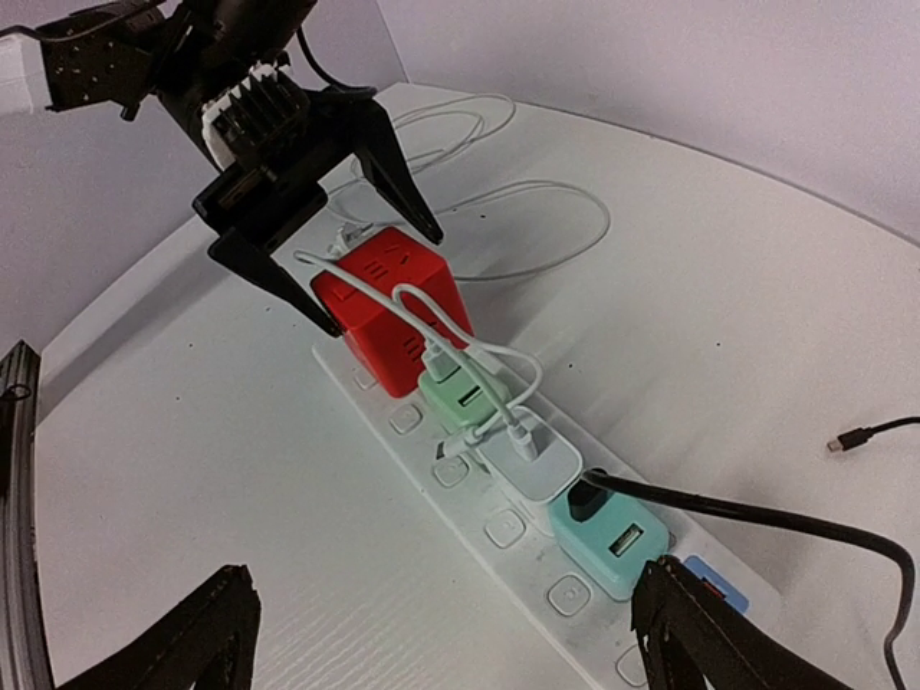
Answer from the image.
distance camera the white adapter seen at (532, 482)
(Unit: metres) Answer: It's roughly 0.17 m from the lens.
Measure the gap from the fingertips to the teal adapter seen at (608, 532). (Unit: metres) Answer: roughly 0.08 m
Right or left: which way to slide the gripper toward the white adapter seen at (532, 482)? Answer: Right, judging by the image.
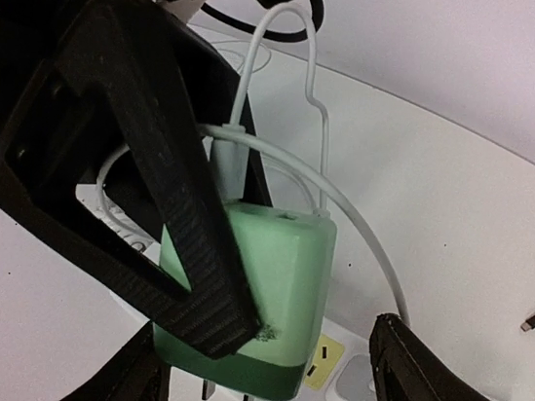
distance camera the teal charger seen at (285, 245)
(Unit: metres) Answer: It's roughly 0.07 m from the lens.
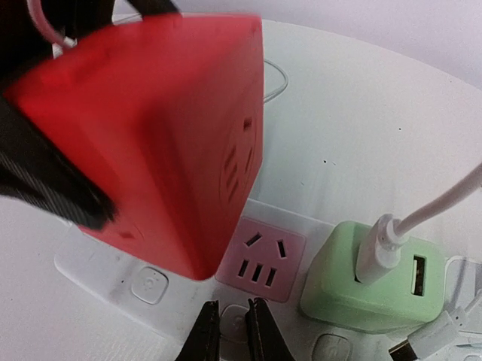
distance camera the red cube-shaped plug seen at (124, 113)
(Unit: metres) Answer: It's roughly 0.03 m from the lens.
